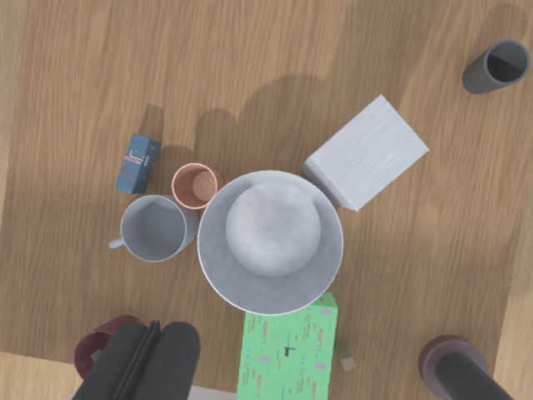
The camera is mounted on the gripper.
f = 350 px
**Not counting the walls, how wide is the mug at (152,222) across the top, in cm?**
8 cm.

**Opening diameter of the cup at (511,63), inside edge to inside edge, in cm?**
5 cm.

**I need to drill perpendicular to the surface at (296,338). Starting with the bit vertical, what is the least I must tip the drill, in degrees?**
0°.

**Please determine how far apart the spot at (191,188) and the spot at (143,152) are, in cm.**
8 cm.

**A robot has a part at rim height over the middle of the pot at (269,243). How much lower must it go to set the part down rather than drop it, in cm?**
13 cm.

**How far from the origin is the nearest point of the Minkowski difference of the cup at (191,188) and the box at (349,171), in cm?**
11 cm.

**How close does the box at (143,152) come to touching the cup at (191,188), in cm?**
6 cm.

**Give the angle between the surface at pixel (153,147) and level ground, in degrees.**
90°.

